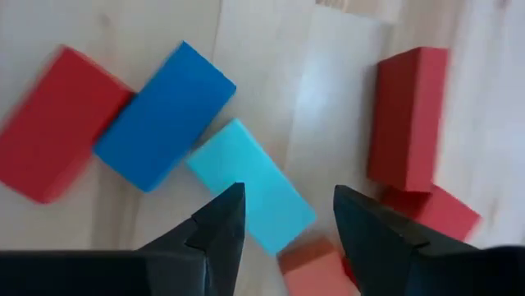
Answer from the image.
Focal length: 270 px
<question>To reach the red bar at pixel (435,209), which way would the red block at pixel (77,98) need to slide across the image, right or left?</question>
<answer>Right</answer>
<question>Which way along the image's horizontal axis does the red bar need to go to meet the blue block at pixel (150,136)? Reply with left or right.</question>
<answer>Left</answer>
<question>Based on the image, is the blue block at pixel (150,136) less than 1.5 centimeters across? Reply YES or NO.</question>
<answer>NO</answer>
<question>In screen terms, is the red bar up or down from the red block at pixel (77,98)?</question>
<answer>Down</answer>
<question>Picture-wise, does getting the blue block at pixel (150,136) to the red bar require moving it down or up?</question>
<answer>Down</answer>
